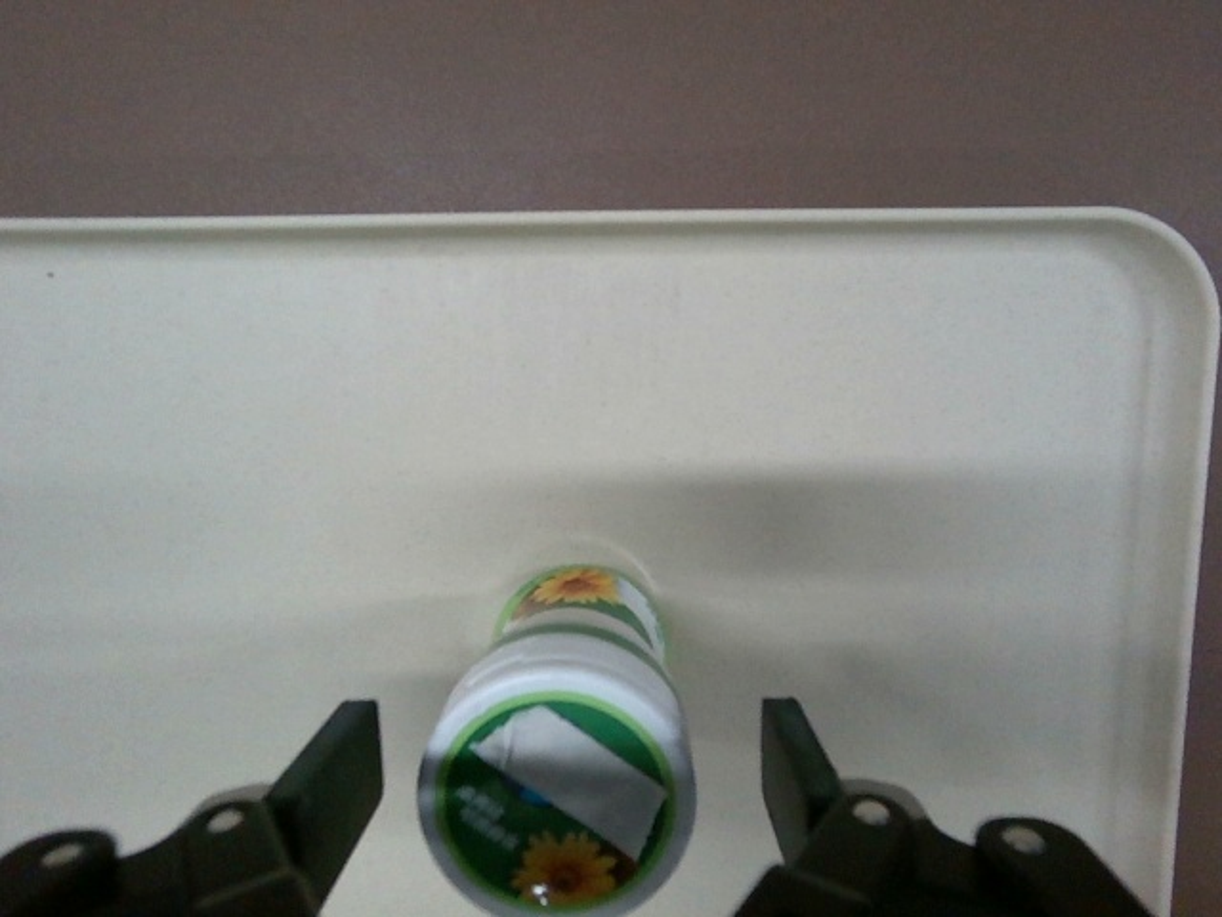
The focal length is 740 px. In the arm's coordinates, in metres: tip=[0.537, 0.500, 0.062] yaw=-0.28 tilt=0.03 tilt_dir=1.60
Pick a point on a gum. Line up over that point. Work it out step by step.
Gum: pixel (560, 767)
Where the gripper would land: (573, 712)
Error right in the picture ≈ -0.001 m
Error up in the picture ≈ -0.002 m
Picture right, in the arm's axes = (cos(yaw), sin(yaw)) = (cos(-0.28), sin(-0.28)) = (0.961, -0.276)
Picture up, in the arm's axes = (-sin(yaw), cos(yaw)) = (0.276, 0.961)
Move = error right × picture right + error up × picture up = -0.001 × (0.961, -0.276) + (-0.002) × (0.276, 0.961) = (-0.002, -0.002) m
New position = tip + move = (0.537, 0.500) + (-0.002, -0.002) = (0.535, 0.498) m
Length of the move = √((-0.002)² + (-0.002)²) = 0.003 m
Lined up before moving (within 0.02 m)? 0.003 < 0.02, so yes
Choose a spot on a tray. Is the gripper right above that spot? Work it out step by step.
Tray: pixel (230, 383)
Where the gripper would land: (573, 712)
Error right in the picture ≈ -0.106 m
Error up in the picture ≈ 0.072 m
Picture right, in the arm's axes = (cos(yaw), sin(yaw)) = (cos(-0.28), sin(-0.28)) = (0.961, -0.276)
Picture up, in the arm's axes = (-sin(yaw), cos(yaw)) = (0.276, 0.961)
Move = error right × picture right + error up × picture up = -0.106 × (0.961, -0.276) + 0.072 × (0.276, 0.961) = (-0.082, 0.098) m
New position = tip + move = (0.537, 0.500) + (-0.082, 0.098) = (0.455, 0.598) m
Length of the move = √((-0.082)² + 0.098²) = 0.128 m
Lined up (within 0.02 m)? 0.128 ≥ 0.02, so no
